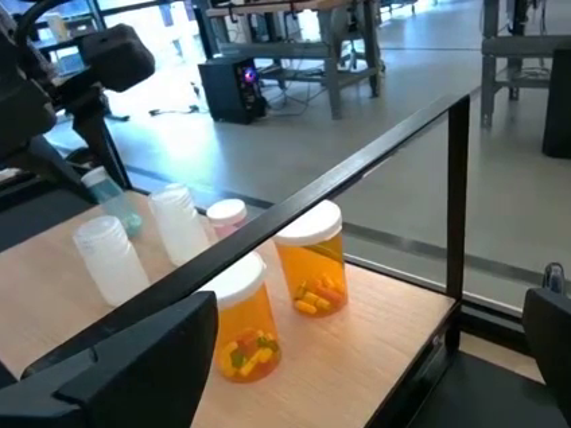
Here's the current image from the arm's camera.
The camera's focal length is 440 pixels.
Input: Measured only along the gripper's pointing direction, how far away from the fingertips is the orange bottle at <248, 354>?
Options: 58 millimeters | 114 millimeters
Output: 114 millimeters
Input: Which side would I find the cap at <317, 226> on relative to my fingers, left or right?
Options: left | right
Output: left
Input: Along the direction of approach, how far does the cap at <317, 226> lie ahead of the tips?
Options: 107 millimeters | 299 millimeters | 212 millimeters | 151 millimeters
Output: 151 millimeters
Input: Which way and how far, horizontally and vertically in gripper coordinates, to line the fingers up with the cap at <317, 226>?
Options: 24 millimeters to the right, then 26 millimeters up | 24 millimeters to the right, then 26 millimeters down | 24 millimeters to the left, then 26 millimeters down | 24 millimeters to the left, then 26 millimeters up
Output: 24 millimeters to the left, then 26 millimeters down
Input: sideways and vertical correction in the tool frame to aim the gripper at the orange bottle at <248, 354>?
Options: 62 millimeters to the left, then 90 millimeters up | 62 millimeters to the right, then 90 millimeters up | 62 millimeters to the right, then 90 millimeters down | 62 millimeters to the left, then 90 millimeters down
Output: 62 millimeters to the left, then 90 millimeters down
